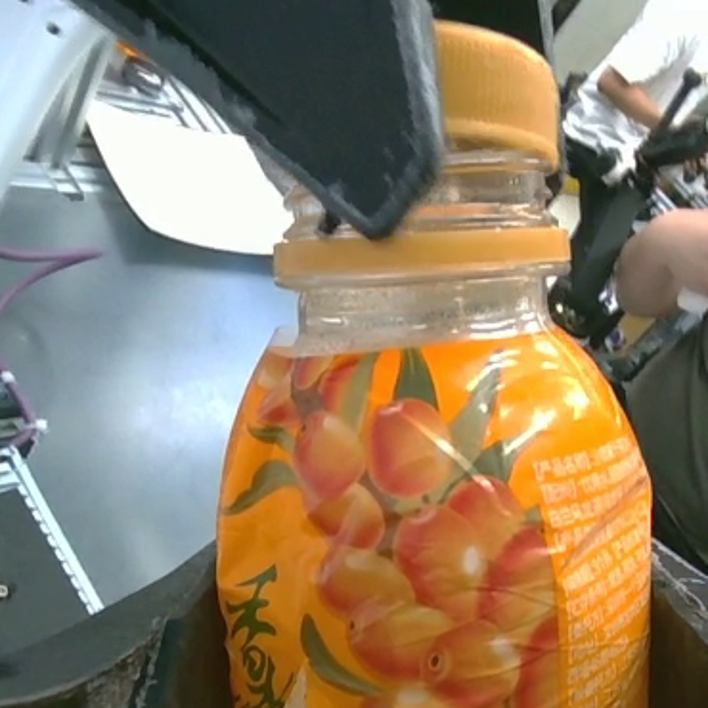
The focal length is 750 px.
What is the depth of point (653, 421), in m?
0.98
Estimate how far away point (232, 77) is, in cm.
8.5
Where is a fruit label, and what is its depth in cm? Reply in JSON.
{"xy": [437, 513], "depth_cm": 8.4}
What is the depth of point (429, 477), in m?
0.09
